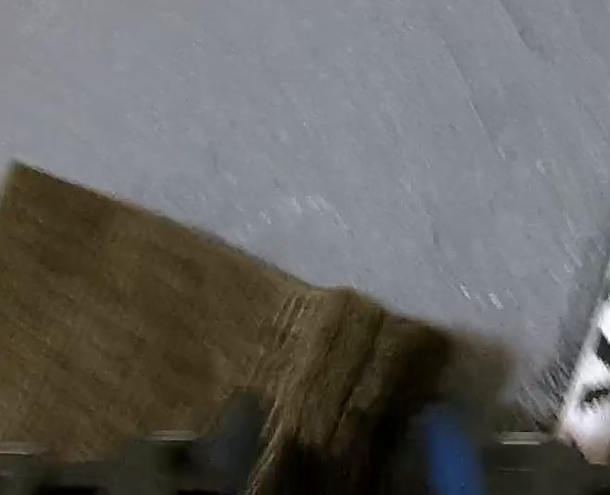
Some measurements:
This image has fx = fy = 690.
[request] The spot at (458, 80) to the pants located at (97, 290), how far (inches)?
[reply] around 6.3 in
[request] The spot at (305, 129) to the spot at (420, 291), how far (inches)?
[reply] around 3.9 in
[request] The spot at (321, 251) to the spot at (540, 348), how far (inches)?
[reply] around 3.4 in
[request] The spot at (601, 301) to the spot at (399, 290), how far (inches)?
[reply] around 2.5 in
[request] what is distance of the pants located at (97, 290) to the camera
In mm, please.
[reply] around 249 mm
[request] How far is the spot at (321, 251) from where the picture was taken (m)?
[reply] around 0.244 m
